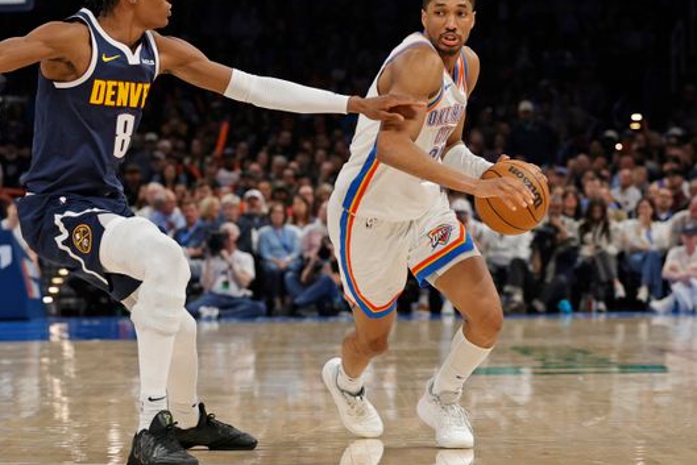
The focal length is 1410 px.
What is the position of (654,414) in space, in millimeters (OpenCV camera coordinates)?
(1381, 822, 6438)

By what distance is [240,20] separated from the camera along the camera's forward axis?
73.5 ft

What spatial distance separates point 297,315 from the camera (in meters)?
14.8

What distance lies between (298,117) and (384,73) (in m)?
14.2

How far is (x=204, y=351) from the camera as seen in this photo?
10139 mm

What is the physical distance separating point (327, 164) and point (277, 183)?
3.16ft

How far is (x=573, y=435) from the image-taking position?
5.78 meters

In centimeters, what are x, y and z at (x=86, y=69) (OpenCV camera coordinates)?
(-98, -61, 520)

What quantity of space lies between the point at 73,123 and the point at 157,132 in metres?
15.2

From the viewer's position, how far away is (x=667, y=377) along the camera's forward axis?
26.6ft

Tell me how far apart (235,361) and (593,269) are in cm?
676

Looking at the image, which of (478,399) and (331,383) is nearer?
(331,383)

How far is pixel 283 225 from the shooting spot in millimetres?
14868

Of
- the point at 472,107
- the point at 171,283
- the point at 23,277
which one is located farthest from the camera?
the point at 472,107

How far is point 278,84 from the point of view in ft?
18.1

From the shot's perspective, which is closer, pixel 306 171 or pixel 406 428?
pixel 406 428

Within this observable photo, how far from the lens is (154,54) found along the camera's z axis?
214 inches

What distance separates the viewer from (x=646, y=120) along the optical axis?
20.8m

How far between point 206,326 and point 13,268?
2050 mm

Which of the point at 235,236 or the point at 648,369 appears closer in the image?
the point at 648,369

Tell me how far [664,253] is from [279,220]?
13.6ft

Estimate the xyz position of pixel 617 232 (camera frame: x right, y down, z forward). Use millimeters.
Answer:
(2870, -1, 15160)

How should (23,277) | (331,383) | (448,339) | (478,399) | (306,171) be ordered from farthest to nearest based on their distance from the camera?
(306,171) → (23,277) → (448,339) → (478,399) → (331,383)
